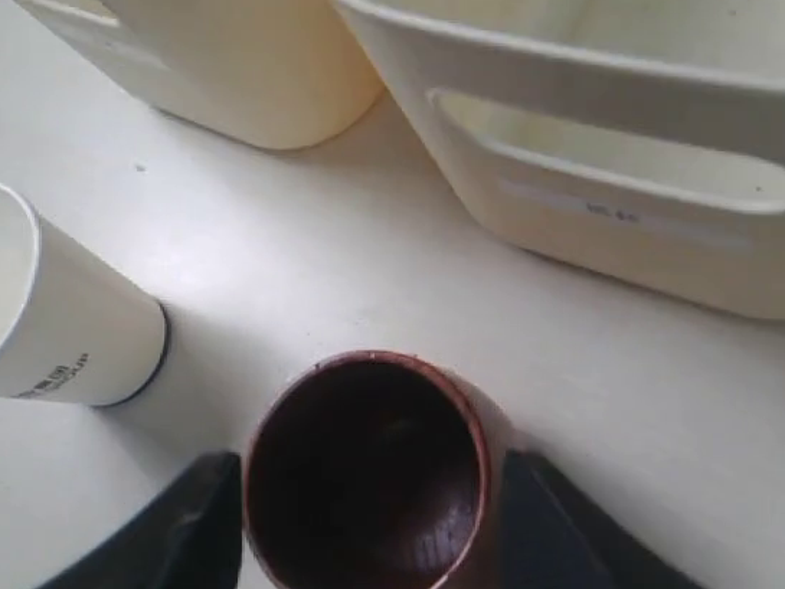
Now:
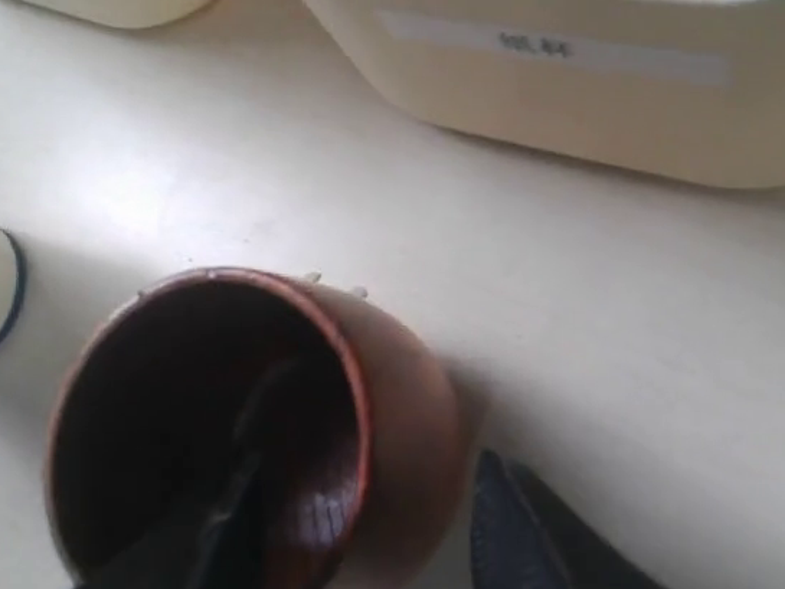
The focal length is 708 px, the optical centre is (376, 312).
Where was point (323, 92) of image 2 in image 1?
[425, 212]
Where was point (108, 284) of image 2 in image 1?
[237, 348]
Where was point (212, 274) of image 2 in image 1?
[372, 355]
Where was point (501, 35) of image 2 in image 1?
[587, 204]
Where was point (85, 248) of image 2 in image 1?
[222, 319]
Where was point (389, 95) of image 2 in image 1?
[483, 222]
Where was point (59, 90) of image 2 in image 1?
[208, 191]
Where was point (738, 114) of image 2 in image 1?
[753, 270]
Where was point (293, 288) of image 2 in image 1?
[432, 370]
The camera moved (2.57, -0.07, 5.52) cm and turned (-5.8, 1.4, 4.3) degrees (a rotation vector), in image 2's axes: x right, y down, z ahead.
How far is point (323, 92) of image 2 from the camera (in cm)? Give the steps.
In image 1: (425, 212)
Lens distortion: small
Corrected for the turn = (425, 212) rotated by (5.8, -1.4, -4.3) degrees = (398, 135)
Shift in x = 398 - 323 = 75 px
Pixels from centre = 398 - 376 = 22 px
Depth = (focal length * move right - pixels from centre * move ahead) / shift = (708 * 2.57 - 22 * 5.52) / 75 = (1819.56 - 121.44) / 75 = 1698.12 / 75 = 22.6 cm
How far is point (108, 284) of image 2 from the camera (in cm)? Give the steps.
In image 1: (237, 348)
Lens distortion: small
Corrected for the turn = (237, 348) rotated by (5.8, -1.4, -4.3) degrees = (219, 287)
Shift in x = 219 - 108 = 111 px
Pixels from centre = 219 - 376 = -157 px
Depth = (focal length * move right - pixels from centre * move ahead) / shift = (708 * 2.57 - (-157) * 5.52) / 111 = (1819.56 - (-866.64)) / 111 = 2686.2 / 111 = 24.2 cm
